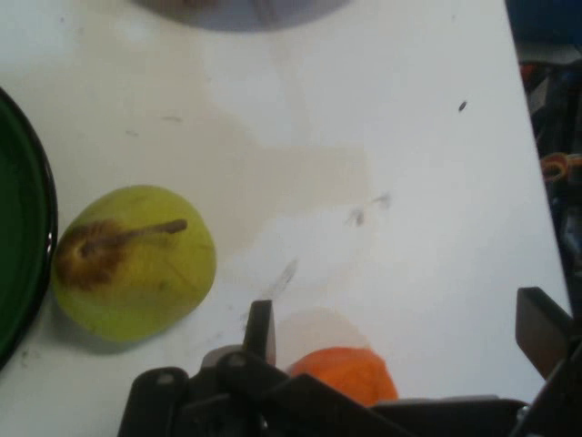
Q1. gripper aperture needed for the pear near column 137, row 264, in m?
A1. About 0.08m across.

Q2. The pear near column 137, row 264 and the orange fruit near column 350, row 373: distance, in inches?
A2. I'd say 4in.

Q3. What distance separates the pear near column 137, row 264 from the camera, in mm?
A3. Approximately 236mm.

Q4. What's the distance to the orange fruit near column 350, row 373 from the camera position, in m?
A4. Close to 0.27m.

